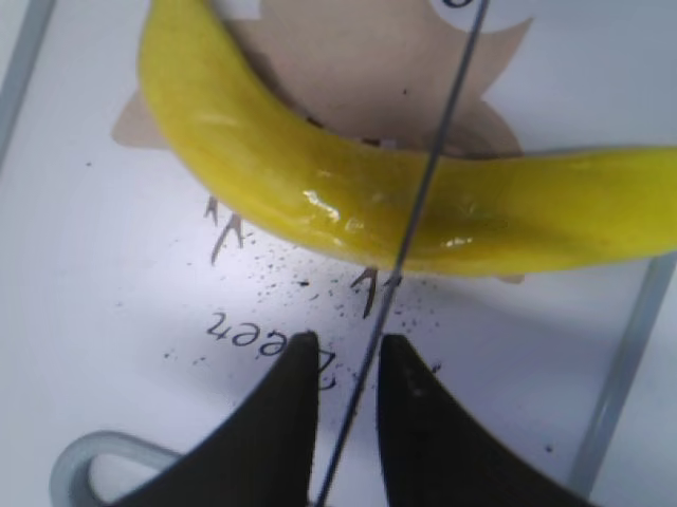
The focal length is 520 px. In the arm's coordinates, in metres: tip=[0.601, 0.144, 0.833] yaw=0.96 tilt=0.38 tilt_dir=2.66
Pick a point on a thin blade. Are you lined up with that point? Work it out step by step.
Thin blade: pixel (423, 180)
Going straight down, the gripper lands at: (356, 338)
Error right in the picture ≈ 0.018 m
Error up in the picture ≈ 0.049 m
Picture right, in the arm's axes = (cos(yaw), sin(yaw)) = (cos(0.96), sin(0.96)) = (0.574, 0.819)
Picture up, in the arm's axes = (-sin(yaw), cos(yaw)) = (-0.819, 0.574)
Move = error right × picture right + error up × picture up = 0.018 × (0.574, 0.819) + 0.049 × (-0.819, 0.574) = (-0.030, 0.043) m
New position = tip + move = (0.601, 0.144) + (-0.030, 0.043) = (0.571, 0.187) m
Distance to move = √((-0.030)² + 0.043²) = 0.052 m
Lined up (within 0.02 m)? 0.052 ≥ 0.02, so no
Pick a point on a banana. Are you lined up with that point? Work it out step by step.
Banana: pixel (349, 202)
Going straight down, the gripper lands at: (356, 338)
Error right in the picture ≈ -0.002 m
Error up in the picture ≈ 0.043 m
Picture right, in the arm's axes = (cos(yaw), sin(yaw)) = (cos(0.96), sin(0.96)) = (0.574, 0.819)
Picture up, in the arm's axes = (-sin(yaw), cos(yaw)) = (-0.819, 0.574)
Move = error right × picture right + error up × picture up = -0.002 × (0.574, 0.819) + 0.043 × (-0.819, 0.574) = (-0.036, 0.023) m
New position = tip + move = (0.601, 0.144) + (-0.036, 0.023) = (0.565, 0.167) m
Distance to move = √((-0.036)² + 0.023²) = 0.043 m
Lined up (within 0.02 m)? 0.043 ≥ 0.02, so no
